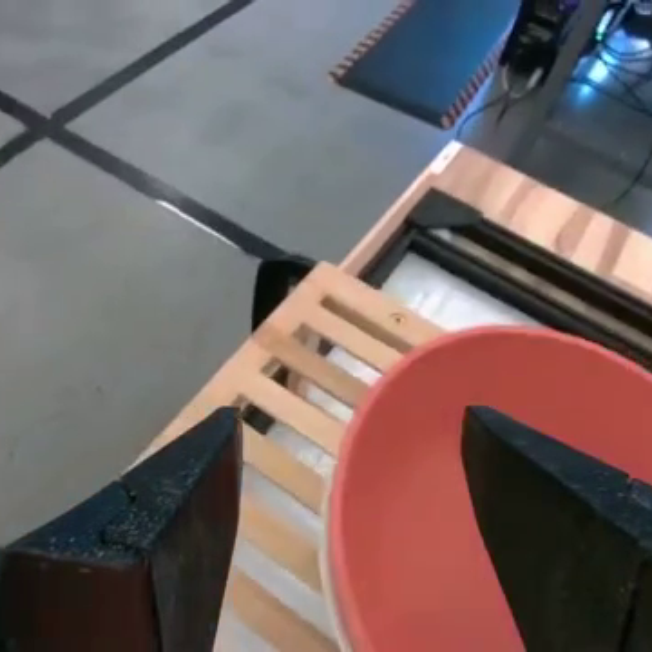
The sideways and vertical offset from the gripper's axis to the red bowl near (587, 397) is 10 cm right and 4 cm down.
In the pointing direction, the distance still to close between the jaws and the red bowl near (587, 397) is 10 cm.
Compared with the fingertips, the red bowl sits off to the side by 10 cm right.
